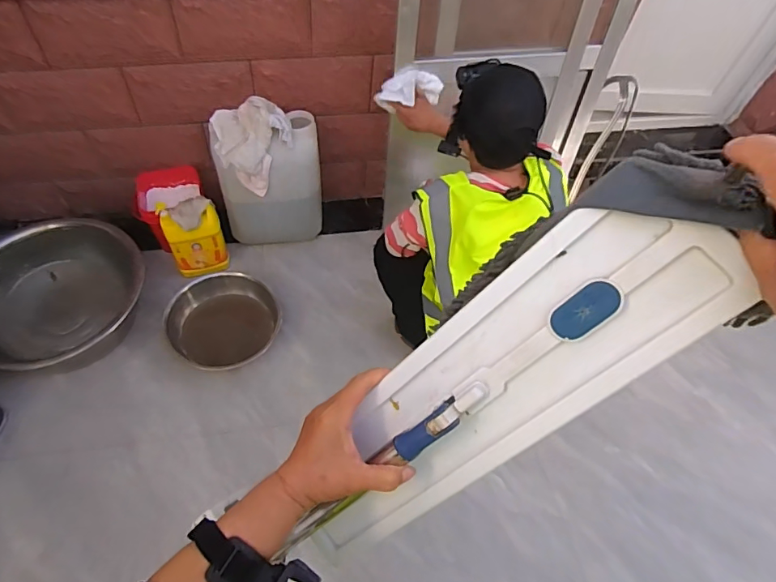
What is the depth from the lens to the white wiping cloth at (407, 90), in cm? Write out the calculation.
Edges: (373, 98), (443, 85)
Real span parallel to the image plane ≈ 21.1 cm
Span in the image = √((443 − 373)² + (98 − 85)²) = 71 px
Focal length ≈ 460 px
Depth = focal length × real span ÷ span in the image = 460 × 21.1 ÷ 71 = 136.7 cm
